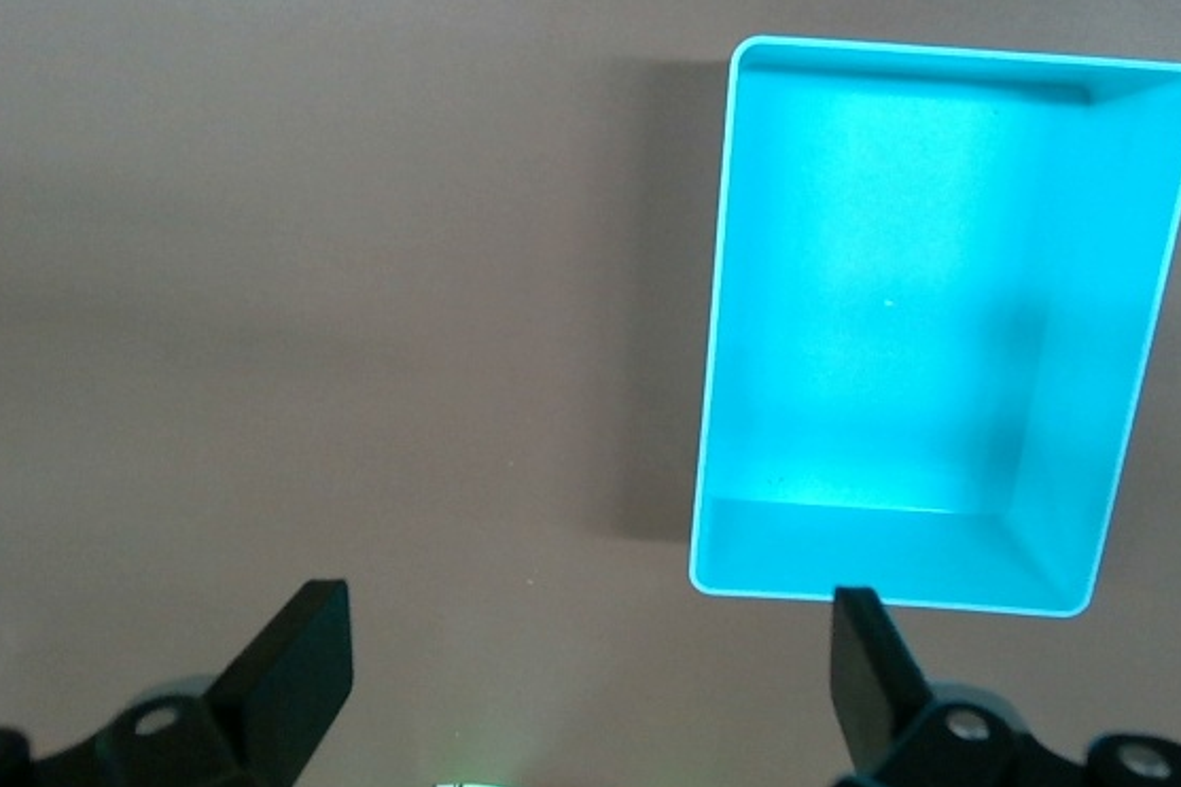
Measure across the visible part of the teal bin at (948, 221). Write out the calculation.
True span ≈ 25.3 cm
Edge pixels: (713, 309), (1150, 345)
Span in pixels = √((1150 − 713)² + (345 − 309)²) = 438 px
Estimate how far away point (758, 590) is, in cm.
48.1
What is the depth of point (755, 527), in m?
0.552
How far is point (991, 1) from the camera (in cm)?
49.5
